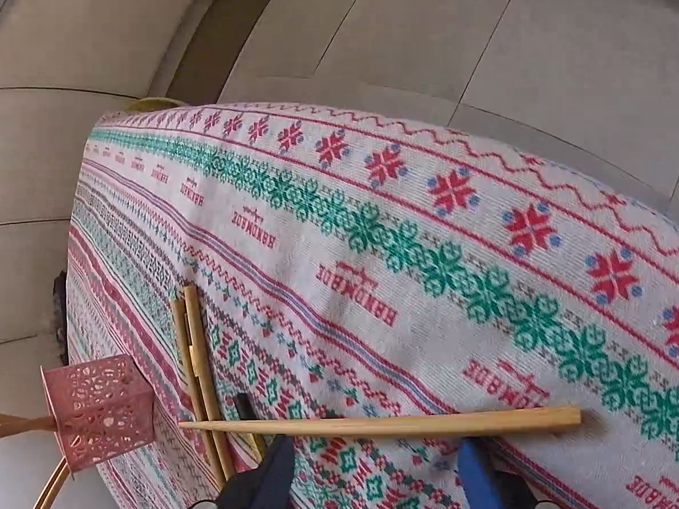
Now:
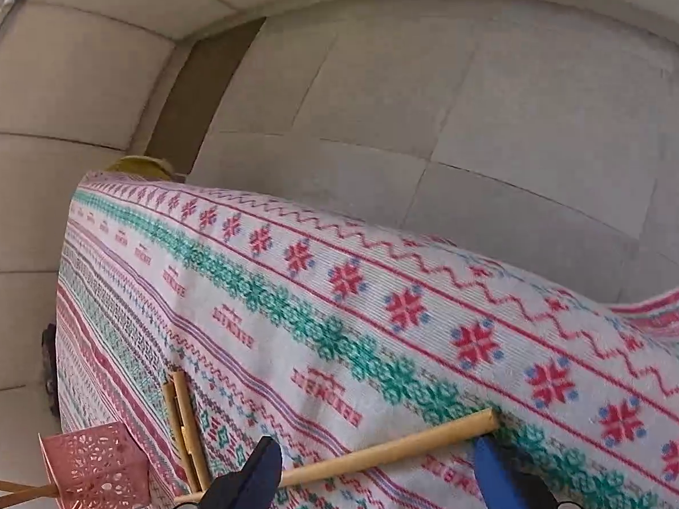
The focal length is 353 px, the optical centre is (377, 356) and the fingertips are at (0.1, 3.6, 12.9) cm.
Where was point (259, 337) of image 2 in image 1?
[282, 235]
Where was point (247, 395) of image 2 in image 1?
[264, 302]
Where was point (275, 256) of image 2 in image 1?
[305, 149]
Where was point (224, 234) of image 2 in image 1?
[249, 137]
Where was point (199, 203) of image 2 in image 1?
[224, 114]
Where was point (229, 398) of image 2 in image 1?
[244, 307]
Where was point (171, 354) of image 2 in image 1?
[183, 268]
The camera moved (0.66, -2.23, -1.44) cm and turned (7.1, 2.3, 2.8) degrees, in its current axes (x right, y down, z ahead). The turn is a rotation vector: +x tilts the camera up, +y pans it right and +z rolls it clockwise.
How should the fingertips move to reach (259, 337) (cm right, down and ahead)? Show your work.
Match in image 1: (282, 235)
Lens distortion: too large to triangulate
Estimated depth ≈ 15.5 cm
Right of the camera ≈ -5.4 cm
Down from the camera ≈ -0.8 cm
From the fingertips = (right, down, depth) - fingertips = (-5.4, -0.8, 15.5) - (0.1, 3.6, 12.9) = (-5.5, -4.4, 2.6) cm
Between the fingers? no
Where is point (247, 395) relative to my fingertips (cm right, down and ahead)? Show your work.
Match in image 1: (264, 302)
Lens distortion: too large to triangulate
Estimated depth ≈ 16.4 cm
Right of the camera ≈ -6.3 cm
Down from the camera ≈ 1.9 cm
From the fingertips = (right, down, depth) - fingertips = (-6.3, 1.9, 16.4) - (0.1, 3.6, 12.9) = (-6.4, -1.7, 3.5) cm
Between the fingers? no
